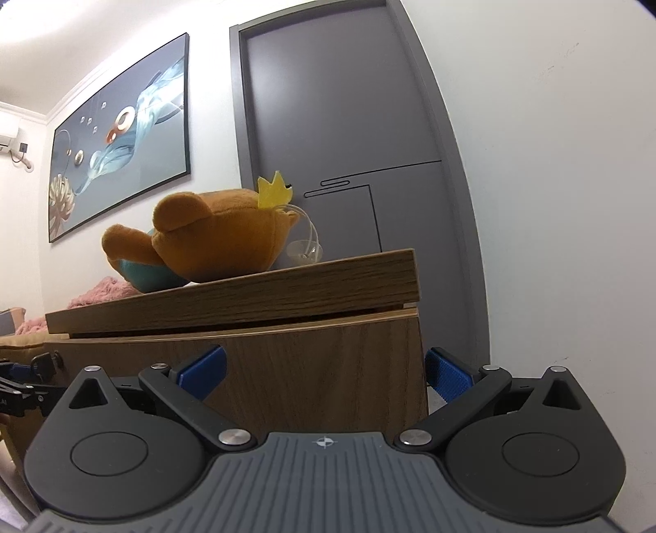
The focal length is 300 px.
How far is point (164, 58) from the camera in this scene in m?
1.302

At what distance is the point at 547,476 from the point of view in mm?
35

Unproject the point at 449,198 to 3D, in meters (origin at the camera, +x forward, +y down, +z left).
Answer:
(1.158, -0.313, -0.507)

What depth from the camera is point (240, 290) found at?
0.522 feet

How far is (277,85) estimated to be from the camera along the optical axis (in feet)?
4.152

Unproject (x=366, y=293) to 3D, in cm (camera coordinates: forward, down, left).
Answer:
(14.1, 0.8, -1.9)

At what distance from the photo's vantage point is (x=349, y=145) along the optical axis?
1.223m

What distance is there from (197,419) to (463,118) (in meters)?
1.140

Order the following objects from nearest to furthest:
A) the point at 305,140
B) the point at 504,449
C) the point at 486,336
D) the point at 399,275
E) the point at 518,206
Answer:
the point at 504,449, the point at 399,275, the point at 518,206, the point at 486,336, the point at 305,140

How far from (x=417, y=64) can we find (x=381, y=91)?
0.702 ft

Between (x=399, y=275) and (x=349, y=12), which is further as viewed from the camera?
(x=349, y=12)

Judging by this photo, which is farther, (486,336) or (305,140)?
(305,140)

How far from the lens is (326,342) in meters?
0.136

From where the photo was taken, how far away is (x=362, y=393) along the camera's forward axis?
0.133 metres

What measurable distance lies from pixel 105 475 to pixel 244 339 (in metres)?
0.112

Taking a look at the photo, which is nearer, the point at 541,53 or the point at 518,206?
the point at 541,53

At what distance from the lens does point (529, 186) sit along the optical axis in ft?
1.896

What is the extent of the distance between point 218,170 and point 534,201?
1246 millimetres

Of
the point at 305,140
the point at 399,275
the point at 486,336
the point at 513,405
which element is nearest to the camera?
the point at 513,405

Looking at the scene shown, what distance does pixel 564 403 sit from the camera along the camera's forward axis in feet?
0.217

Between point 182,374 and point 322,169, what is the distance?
49.36 inches

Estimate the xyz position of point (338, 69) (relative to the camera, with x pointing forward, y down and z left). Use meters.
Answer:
(1.205, -0.965, -0.065)

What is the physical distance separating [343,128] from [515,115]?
0.821 metres
